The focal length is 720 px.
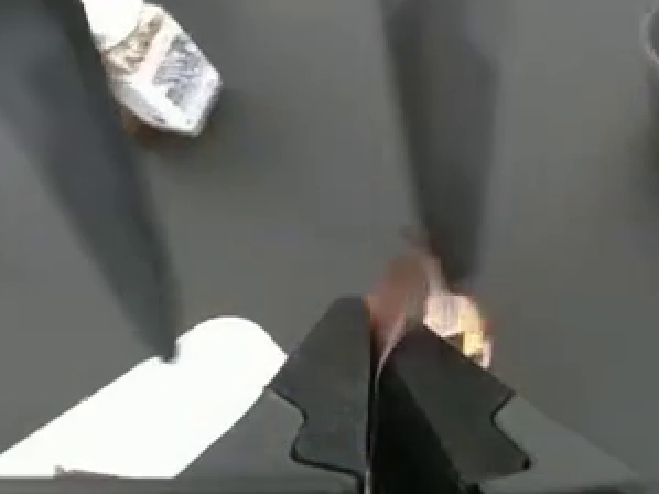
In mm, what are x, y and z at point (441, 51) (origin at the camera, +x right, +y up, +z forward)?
(17, 30, 107)

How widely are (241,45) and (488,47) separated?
1.202ft

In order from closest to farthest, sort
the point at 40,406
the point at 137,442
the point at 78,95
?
the point at 78,95 → the point at 137,442 → the point at 40,406

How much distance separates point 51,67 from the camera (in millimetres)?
101

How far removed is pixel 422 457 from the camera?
7.5cm

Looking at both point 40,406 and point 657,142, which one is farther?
point 40,406

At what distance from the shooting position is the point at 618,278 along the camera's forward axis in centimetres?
33.6

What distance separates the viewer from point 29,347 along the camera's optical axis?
423 mm

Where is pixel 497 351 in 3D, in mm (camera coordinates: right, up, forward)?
(78, -49, 342)

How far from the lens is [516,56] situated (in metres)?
0.389

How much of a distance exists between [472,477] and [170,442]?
0.265 meters

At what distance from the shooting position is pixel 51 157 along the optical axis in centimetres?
10.4

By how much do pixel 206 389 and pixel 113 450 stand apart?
53mm

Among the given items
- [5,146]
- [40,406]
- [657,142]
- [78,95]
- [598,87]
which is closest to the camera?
[78,95]

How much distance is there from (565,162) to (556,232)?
3.8cm

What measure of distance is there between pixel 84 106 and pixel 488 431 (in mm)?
72

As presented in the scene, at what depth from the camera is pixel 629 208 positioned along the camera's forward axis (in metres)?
0.345

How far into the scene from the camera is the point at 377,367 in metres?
0.086

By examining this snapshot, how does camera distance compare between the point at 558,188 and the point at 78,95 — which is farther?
the point at 558,188

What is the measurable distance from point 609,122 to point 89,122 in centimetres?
31.6

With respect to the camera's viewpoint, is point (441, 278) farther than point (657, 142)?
No

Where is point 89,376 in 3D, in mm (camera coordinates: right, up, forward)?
(-137, -73, 404)

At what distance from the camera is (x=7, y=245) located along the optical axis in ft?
1.491
